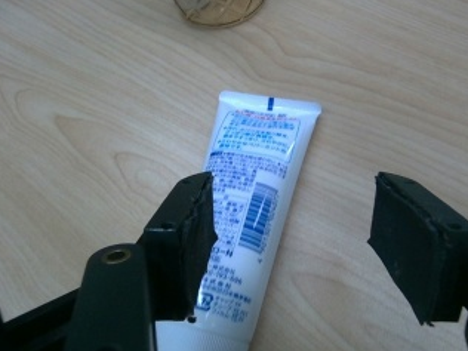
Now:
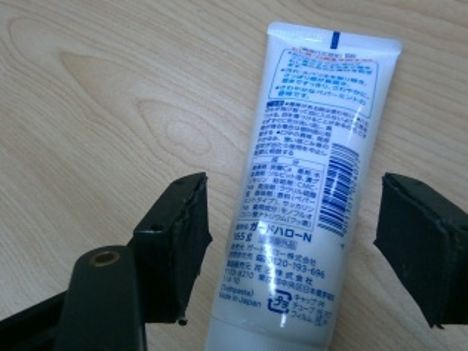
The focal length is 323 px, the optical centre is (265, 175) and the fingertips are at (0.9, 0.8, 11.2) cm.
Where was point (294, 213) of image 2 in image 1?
[221, 235]
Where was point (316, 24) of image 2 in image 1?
[258, 91]
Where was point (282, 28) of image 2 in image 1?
[230, 95]
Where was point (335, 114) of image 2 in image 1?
[260, 161]
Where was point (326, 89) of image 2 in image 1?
[256, 142]
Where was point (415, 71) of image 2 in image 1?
[334, 126]
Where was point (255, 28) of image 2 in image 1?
[211, 95]
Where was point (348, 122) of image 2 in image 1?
[270, 166]
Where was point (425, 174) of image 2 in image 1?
[342, 206]
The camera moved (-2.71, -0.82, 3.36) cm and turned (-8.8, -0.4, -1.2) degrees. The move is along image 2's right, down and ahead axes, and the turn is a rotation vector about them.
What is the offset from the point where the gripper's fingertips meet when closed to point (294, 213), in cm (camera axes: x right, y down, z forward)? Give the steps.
Match in image 1: (221, 235)
Lens distortion: small
Corrected for the turn = (221, 235) rotated by (8.8, 0.4, 1.2) degrees = (223, 184)
Disparity in x = 223 − 294 = -71 px
Pixels from centre = 223 − 265 = -42 px
Depth = (focal length × move right − pixels from centre × move ahead) / disparity = (323 × (-2.71) − (-42) × 3.36) / (-71) = (-875.33 − (-141.12)) / (-71) = -734.21 / (-71) = 10.3 cm
Right of the camera = (x − centre x) × depth / focal length = (294 − 265) × 10.3 / 323 = 0.9 cm
Down from the camera = (y − centre y) × depth / focal length = (213 − 175) × 10.3 / 323 = 1.2 cm
From the fingertips = (right, down, depth) − fingertips = (0.9, 1.2, 10.3) − (0.9, 0.8, 11.2) = (0.0, 0.4, -0.9) cm
Would the fingertips close on that exact spot? yes
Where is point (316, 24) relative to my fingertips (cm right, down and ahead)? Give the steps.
Match in image 1: (258, 91)
Lens distortion: small
Corrected for the turn = (258, 91) rotated by (8.8, 0.4, 1.2) degrees = (262, 35)
Disparity in x = 262 − 316 = -54 px
Pixels from centre = 262 − 265 = -3 px
Depth = (focal length × move right − pixels from centre × move ahead) / disparity = (323 × (-2.71) − (-3) × 3.36) / (-54) = (-875.33 − (-10.08)) / (-54) = -865.25 / (-54) = 16.0 cm
Right of the camera = (x − centre x) × depth / focal length = (316 − 265) × 16.0 / 323 = 2.5 cm
Down from the camera = (y − centre y) × depth / focal length = (24 − 175) × 16.0 / 323 = -7.5 cm
From the fingertips = (right, down, depth) − fingertips = (2.5, -7.5, 16.0) − (0.9, 0.8, 11.2) = (1.6, -8.3, 4.8) cm
Would the fingertips close on that exact spot? no
